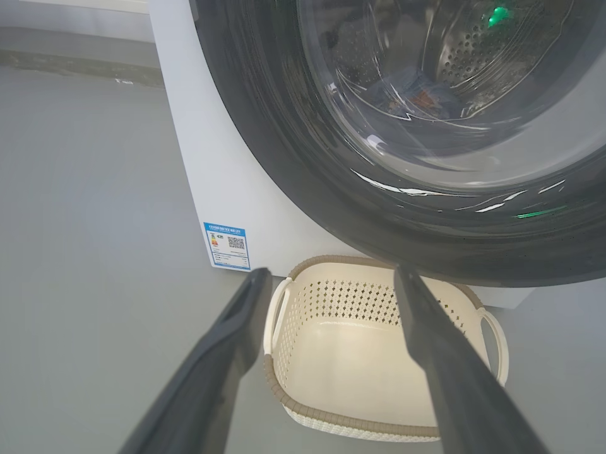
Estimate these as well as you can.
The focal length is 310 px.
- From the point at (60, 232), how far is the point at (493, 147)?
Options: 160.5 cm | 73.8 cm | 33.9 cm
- 73.8 cm
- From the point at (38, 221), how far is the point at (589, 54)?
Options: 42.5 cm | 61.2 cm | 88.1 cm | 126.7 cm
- 88.1 cm
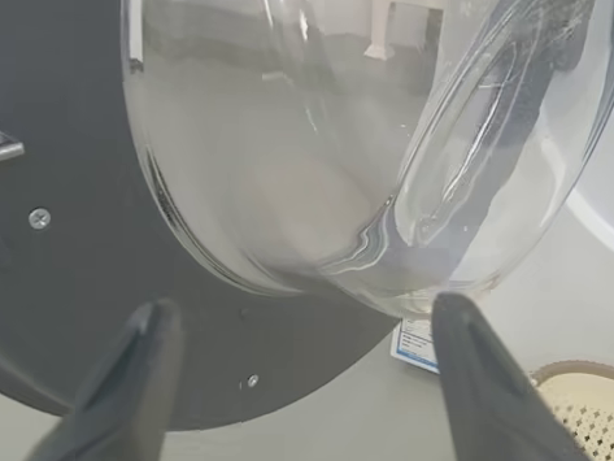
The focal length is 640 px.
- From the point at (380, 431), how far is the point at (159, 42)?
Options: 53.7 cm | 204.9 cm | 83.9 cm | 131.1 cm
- 53.7 cm
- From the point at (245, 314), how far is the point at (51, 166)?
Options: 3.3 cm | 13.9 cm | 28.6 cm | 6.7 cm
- 13.9 cm
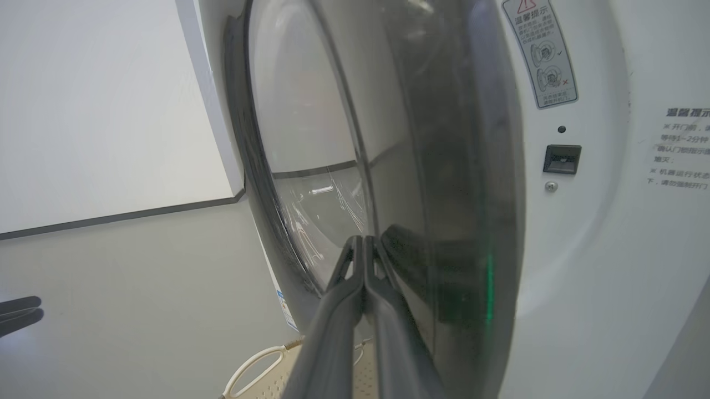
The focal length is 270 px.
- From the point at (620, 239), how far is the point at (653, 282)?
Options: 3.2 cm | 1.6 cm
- 3.2 cm
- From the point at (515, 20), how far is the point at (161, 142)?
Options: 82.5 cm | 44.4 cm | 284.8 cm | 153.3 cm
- 153.3 cm
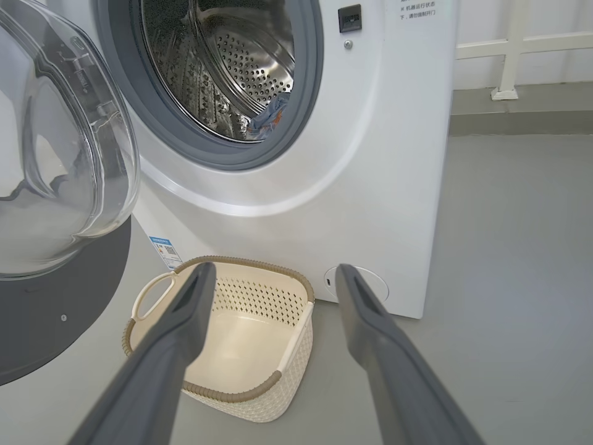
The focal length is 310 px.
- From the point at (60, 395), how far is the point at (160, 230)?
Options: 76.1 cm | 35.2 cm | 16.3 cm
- 35.2 cm
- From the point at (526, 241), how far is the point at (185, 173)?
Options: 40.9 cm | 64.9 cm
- 64.9 cm
